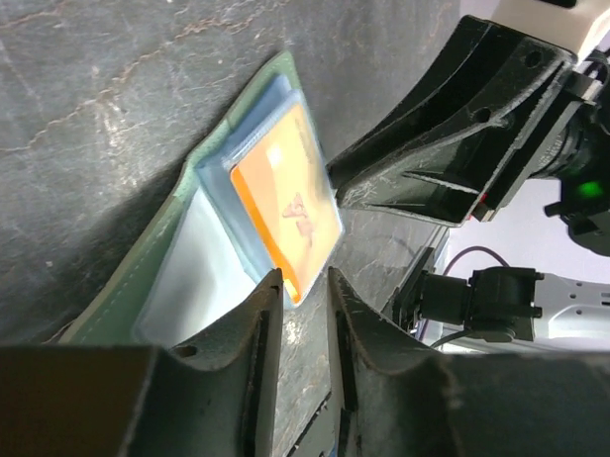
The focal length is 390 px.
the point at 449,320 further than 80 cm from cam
No

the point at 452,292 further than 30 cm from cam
Yes

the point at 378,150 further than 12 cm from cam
Yes

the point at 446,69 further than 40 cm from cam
No

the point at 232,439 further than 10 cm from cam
No

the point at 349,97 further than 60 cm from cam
No

